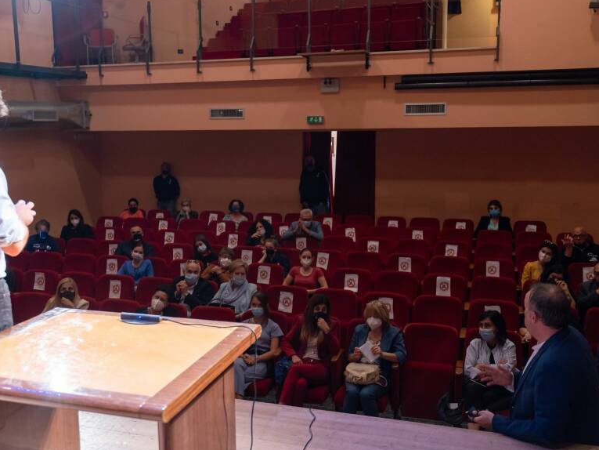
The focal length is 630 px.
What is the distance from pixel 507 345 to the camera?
4381 millimetres

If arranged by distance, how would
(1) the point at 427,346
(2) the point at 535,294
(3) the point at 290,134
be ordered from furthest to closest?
1. (3) the point at 290,134
2. (1) the point at 427,346
3. (2) the point at 535,294

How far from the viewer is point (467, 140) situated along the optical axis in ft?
34.1

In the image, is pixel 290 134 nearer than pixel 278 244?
No

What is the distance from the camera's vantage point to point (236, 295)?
5.82 metres

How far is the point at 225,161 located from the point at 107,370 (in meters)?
10.0

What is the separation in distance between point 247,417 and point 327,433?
17.9 inches

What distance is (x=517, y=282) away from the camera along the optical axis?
281 inches

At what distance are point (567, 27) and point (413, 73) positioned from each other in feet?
6.19

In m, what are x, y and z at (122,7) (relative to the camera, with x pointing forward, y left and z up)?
(9.65, 2.74, 3.36)

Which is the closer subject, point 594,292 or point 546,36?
point 594,292

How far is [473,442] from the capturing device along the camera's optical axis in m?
3.02

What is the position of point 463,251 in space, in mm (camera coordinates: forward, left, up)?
(7574, -1965, -316)

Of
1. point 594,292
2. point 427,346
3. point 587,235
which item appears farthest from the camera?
point 587,235

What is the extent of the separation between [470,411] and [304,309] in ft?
8.08

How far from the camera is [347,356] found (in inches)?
188

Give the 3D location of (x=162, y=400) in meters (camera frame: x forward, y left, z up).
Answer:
(1.61, 0.36, -0.46)

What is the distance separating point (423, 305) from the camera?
5393 millimetres

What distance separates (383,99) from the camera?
870 cm

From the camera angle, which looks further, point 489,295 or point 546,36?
point 546,36

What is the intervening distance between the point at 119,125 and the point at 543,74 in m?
6.29

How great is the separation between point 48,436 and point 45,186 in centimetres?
902

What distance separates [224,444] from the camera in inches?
84.6
